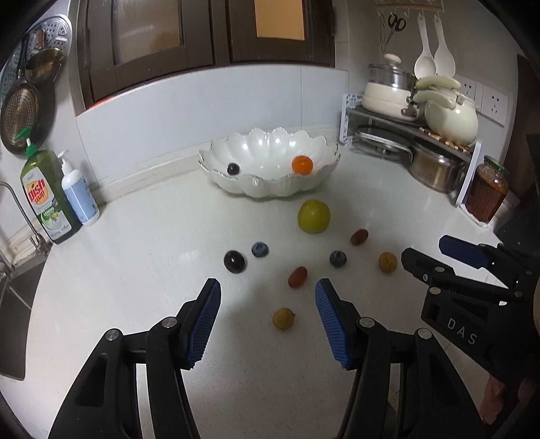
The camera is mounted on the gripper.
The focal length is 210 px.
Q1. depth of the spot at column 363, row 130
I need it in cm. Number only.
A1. 58.8

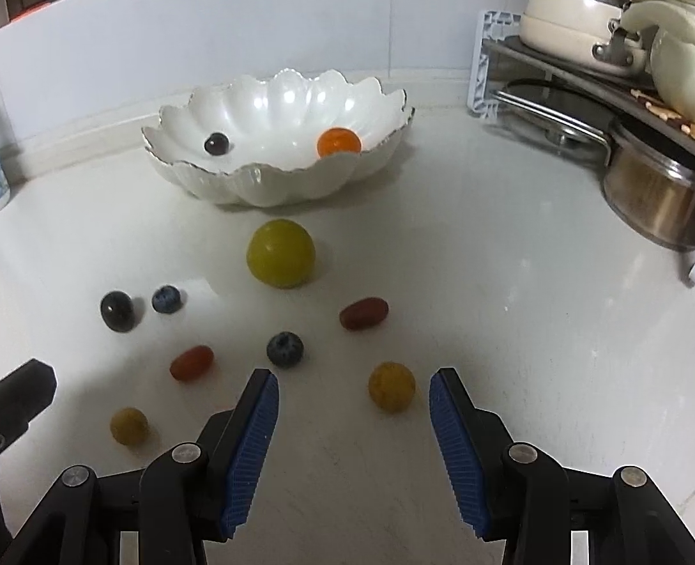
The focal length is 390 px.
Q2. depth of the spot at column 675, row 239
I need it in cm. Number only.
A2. 30.9

